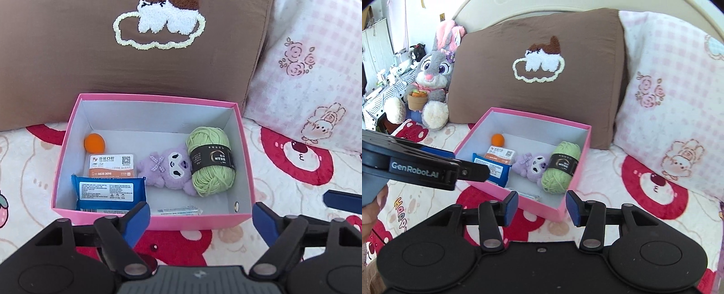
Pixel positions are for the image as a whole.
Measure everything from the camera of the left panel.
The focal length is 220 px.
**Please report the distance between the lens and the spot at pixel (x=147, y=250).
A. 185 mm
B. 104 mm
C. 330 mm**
C.

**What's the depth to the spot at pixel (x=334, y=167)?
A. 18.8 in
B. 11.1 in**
A.

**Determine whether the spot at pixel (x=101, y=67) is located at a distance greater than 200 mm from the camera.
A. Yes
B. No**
A.

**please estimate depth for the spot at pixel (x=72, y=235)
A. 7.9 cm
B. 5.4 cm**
A.

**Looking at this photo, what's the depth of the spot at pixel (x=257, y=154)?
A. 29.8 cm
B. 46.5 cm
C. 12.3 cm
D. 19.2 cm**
B.

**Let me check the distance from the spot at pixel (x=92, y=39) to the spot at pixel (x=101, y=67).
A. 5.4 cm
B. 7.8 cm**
A.

